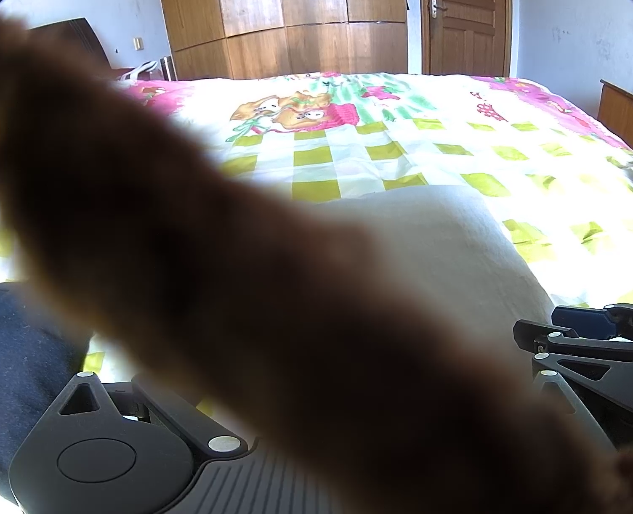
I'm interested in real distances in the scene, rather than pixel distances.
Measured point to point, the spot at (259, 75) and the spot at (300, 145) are 1864 mm apart.
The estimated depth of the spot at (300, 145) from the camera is 473 mm.
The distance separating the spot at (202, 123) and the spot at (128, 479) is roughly 767 mm.
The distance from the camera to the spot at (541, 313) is 178 mm.
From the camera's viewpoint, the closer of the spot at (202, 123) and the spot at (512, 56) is the spot at (202, 123).
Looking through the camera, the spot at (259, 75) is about 1923 mm away.
